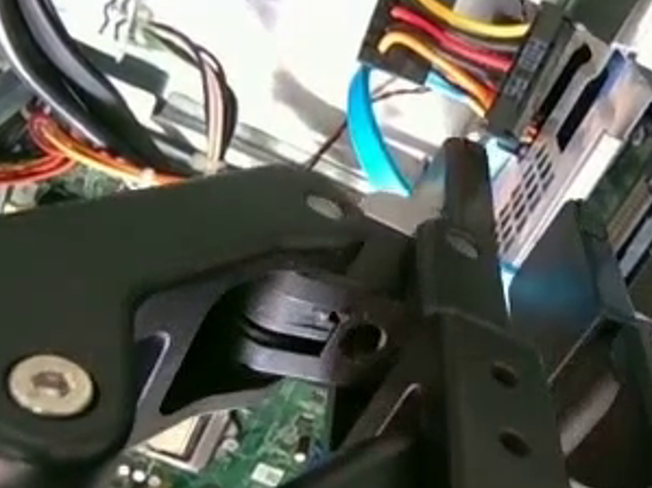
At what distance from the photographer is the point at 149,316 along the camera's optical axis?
3.42 inches

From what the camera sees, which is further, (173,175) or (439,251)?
(173,175)

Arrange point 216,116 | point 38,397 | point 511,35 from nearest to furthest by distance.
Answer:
point 38,397
point 511,35
point 216,116

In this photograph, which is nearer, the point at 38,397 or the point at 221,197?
the point at 38,397

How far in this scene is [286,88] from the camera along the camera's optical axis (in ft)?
1.11

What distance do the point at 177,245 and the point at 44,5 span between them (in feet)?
0.43

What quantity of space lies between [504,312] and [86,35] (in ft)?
0.67

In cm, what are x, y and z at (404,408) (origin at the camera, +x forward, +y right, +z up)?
(9.5, 0.9, -1.8)

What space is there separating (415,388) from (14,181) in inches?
9.87

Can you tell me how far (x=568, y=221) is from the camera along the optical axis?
14.8 cm

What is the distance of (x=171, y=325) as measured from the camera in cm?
9.1

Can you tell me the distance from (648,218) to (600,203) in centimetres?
1.4

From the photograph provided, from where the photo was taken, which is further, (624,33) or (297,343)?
(624,33)

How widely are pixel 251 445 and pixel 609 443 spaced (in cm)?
31.2

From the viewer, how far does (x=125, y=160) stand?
0.815 feet

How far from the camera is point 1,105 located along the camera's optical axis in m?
0.29

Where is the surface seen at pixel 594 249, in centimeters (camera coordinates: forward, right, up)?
(13.9, 4.4, -0.1)

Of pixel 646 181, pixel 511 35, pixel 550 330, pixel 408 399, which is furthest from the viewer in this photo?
pixel 646 181

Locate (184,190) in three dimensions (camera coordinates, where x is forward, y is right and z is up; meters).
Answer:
(0.103, -0.016, 0.006)

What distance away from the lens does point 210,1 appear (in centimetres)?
32.5

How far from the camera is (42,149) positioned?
12.57 inches

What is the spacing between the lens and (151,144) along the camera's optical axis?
0.26 metres

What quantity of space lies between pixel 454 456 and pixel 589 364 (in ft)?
0.16
